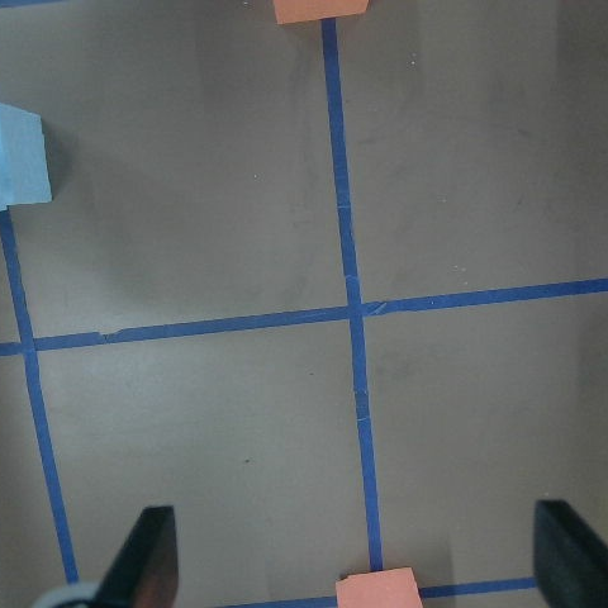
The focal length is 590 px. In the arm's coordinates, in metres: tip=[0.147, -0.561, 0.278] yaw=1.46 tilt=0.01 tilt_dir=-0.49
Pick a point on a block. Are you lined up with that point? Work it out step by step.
Block: pixel (390, 588)
Spot straight below the gripper: (326, 336)
Error right in the picture: about 0.045 m
Error up in the picture: about -0.194 m
Picture right, in the arm's axes = (cos(yaw), sin(yaw)) = (cos(1.46), sin(1.46)) = (0.111, 0.994)
Picture up, in the arm's axes = (-sin(yaw), cos(yaw)) = (-0.994, 0.111)
Move = error right * picture right + error up * picture up = 0.045 * (0.111, 0.994) + (-0.194) * (-0.994, 0.111) = (0.198, 0.023) m
Target = tip + move = (0.147, -0.561) + (0.198, 0.023) = (0.345, -0.538) m
Length of the move = sqrt(0.198^2 + 0.023^2) = 0.199 m
Lined up (within 0.02 m)? 0.199 >= 0.02, so no
